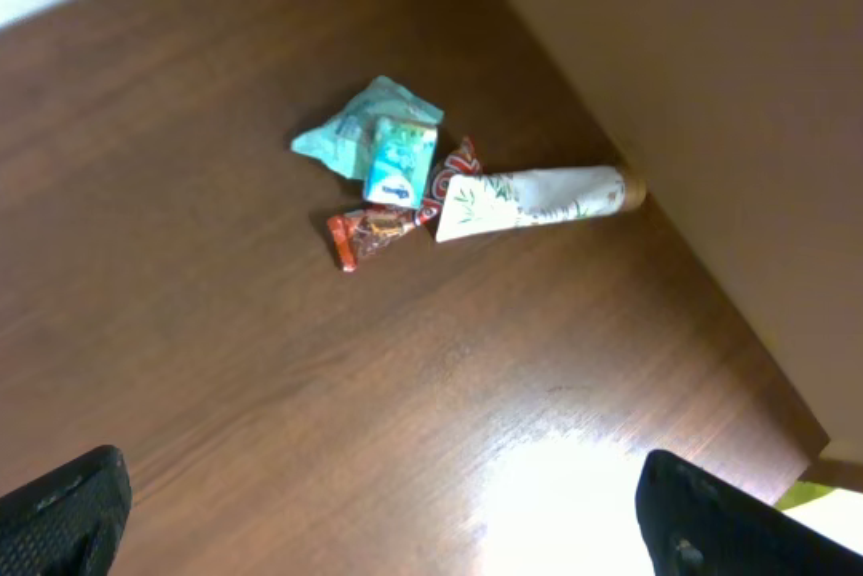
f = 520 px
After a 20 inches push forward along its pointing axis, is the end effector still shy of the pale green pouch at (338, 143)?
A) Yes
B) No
B)
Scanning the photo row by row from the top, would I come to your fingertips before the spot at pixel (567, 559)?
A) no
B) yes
B)
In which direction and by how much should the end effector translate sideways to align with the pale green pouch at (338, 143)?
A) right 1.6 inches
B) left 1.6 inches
B)
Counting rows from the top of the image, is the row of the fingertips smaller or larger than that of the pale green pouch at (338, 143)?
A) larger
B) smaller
A)
